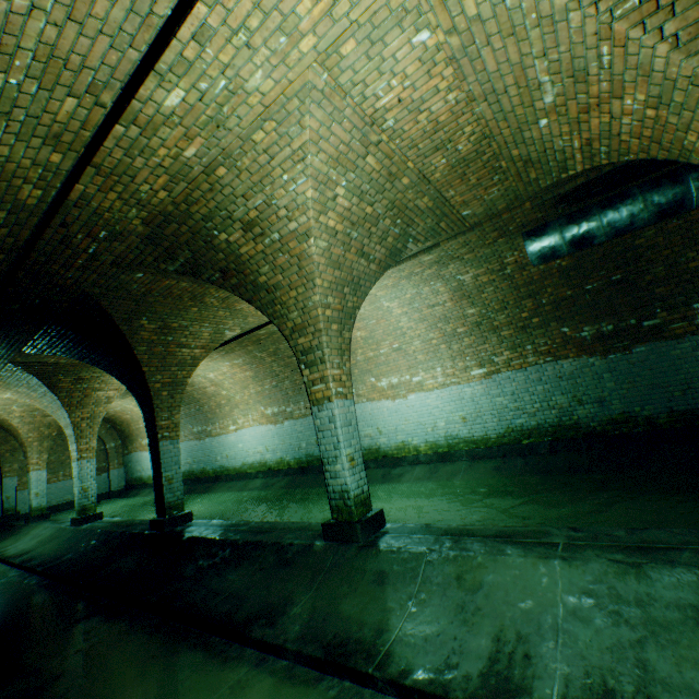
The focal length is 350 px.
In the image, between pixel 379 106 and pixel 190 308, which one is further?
pixel 190 308

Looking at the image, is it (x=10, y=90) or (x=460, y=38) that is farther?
(x=460, y=38)

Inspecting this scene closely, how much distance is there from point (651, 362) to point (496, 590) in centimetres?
605

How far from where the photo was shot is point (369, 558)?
13.3 ft

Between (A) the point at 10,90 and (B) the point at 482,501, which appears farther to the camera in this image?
(B) the point at 482,501

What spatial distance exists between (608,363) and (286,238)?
6820 millimetres

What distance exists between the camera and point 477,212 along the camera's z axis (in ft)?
18.7

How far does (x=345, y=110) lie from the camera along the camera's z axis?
330 centimetres

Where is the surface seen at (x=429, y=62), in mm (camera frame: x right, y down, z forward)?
(693, -2474, 3016)

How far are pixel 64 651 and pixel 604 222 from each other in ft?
29.4

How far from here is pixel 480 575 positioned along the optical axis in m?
3.28

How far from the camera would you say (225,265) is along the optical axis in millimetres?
4930

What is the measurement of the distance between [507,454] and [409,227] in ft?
18.8

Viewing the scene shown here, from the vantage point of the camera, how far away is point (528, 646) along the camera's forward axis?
8.38 ft

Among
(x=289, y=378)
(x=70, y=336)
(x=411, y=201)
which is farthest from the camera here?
(x=289, y=378)

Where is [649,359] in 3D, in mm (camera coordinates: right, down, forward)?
(5757, 199, 6711)

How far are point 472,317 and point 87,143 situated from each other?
752 cm

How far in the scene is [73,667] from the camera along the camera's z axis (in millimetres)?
3752

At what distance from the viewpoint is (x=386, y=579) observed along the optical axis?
12.1ft

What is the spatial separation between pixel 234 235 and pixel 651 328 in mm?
7662

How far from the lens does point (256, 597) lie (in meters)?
4.18

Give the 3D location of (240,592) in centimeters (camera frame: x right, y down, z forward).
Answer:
(-137, 305, 439)

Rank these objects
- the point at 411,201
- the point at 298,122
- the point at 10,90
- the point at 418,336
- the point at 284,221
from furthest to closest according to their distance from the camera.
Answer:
the point at 418,336 > the point at 411,201 > the point at 284,221 > the point at 298,122 > the point at 10,90
